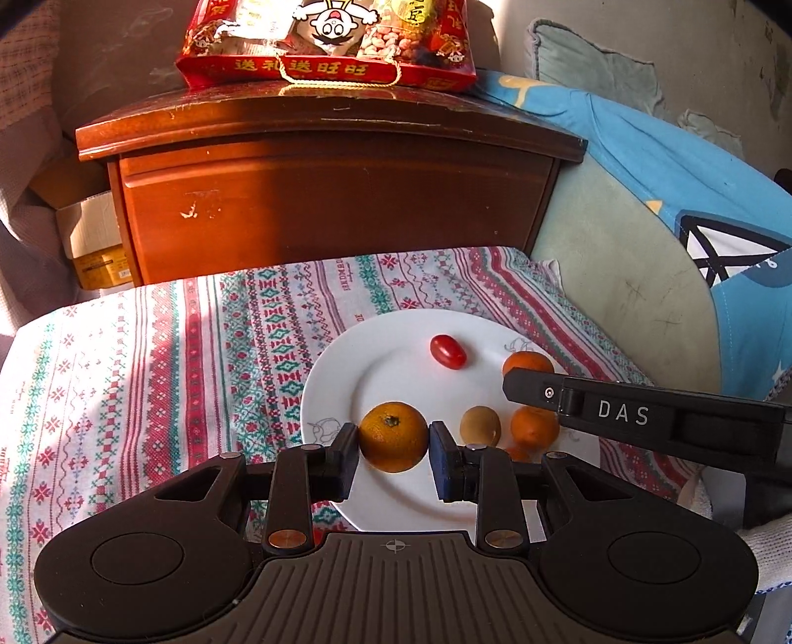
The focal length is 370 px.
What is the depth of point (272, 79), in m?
0.381
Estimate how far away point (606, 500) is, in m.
0.072
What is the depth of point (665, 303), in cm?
27.9
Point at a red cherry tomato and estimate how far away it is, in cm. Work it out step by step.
Location: (448, 351)
Edges: (431, 339), (465, 365)
Size in pixels = √((465 − 431)² + (365 − 339)²) = 43 px
True size ≈ 3.1 cm
Distance = focal length × true size / size in pixels = 370 × 3.1 / 43 = 26.7 cm
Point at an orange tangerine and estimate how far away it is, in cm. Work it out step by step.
Location: (393, 436)
Edges: (393, 402), (393, 473)
Size in pixels = 473 − 402 = 71 px
True size ≈ 2.8 cm
Distance = focal length × true size / size in pixels = 370 × 2.8 / 71 = 14.6 cm
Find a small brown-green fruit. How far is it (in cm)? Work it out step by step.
Location: (480, 425)
Edges: (460, 424), (501, 427)
Size in pixels = √((501 − 460)² + (427 − 424)²) = 41 px
True size ≈ 2.5 cm
Distance = focal length × true size / size in pixels = 370 × 2.5 / 41 = 22.6 cm
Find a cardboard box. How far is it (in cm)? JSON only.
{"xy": [94, 243], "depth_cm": 33.8}
